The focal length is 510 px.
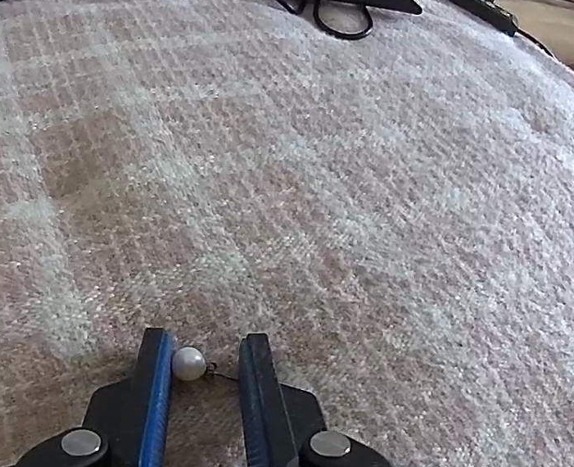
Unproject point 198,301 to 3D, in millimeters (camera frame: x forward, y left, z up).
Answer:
(132, 23, -18)

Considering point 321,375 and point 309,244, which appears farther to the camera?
point 309,244

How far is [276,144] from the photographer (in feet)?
0.604

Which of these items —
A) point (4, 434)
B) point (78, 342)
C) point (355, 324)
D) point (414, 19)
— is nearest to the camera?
point (4, 434)

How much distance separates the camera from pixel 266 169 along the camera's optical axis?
175 millimetres

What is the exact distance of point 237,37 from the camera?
9.10 inches

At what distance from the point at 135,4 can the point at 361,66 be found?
12.0 cm

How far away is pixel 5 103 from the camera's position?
6.45 inches

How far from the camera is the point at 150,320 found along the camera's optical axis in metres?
0.125

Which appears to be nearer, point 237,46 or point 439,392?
point 439,392

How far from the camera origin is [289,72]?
22.0 centimetres

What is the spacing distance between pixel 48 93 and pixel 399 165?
140 millimetres

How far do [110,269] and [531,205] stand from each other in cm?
17.2

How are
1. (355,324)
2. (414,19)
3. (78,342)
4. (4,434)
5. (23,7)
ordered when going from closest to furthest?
(4,434)
(78,342)
(355,324)
(23,7)
(414,19)

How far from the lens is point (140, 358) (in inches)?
3.96

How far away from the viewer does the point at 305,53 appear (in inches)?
9.26

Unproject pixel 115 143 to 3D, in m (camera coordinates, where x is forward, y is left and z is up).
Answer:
(0.164, 0.058, 0.031)

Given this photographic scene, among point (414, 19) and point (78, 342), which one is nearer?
point (78, 342)

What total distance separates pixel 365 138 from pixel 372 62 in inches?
2.61

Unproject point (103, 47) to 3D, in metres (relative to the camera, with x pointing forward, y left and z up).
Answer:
(0.201, 0.079, 0.082)

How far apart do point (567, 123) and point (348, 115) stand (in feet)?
0.509

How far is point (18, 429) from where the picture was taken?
0.097 metres

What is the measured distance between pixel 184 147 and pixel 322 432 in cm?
11.6
